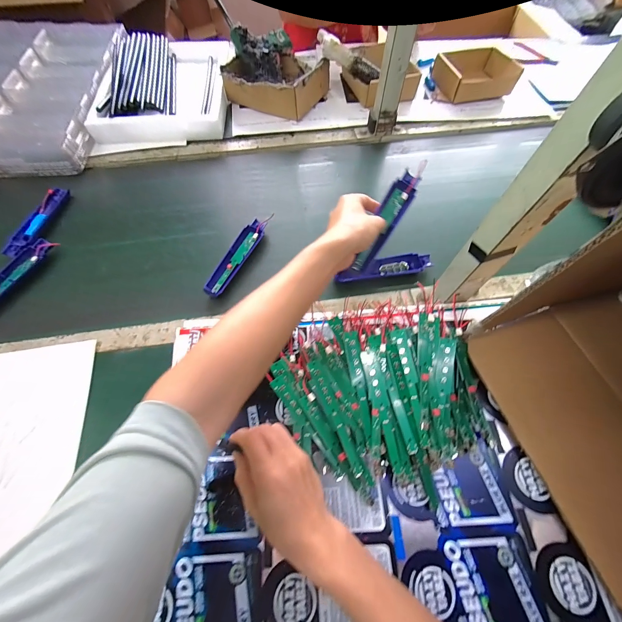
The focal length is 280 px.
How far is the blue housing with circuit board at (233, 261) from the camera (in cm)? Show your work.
Edge pixels: (271, 215), (211, 297)
True size ~ 17.8 cm
Apparent size = sqrt((271 - 211)**2 + (297 - 215)**2) = 102 px
Distance from the camera = focal length * true size / apparent size = 280 * 17.8 / 102 = 48.9 cm
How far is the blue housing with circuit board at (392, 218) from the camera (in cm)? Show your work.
Edge pixels: (422, 160), (354, 271)
True size ~ 19.0 cm
Apparent size = sqrt((422 - 354)**2 + (271 - 160)**2) = 130 px
Distance from the camera = focal length * true size / apparent size = 280 * 19.0 / 130 = 40.9 cm
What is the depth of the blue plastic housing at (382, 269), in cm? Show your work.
Edge pixels: (336, 276), (430, 260)
True size ~ 16.6 cm
Apparent size = sqrt((430 - 336)**2 + (276 - 260)**2) = 95 px
Distance from the camera = focal length * true size / apparent size = 280 * 16.6 / 95 = 48.9 cm
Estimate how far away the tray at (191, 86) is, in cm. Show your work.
Edge pixels: (90, 107), (228, 103)
True size ~ 34.0 cm
Apparent size = sqrt((228 - 90)**2 + (107 - 103)**2) = 138 px
Distance from the camera = focal length * true size / apparent size = 280 * 34.0 / 138 = 69.0 cm
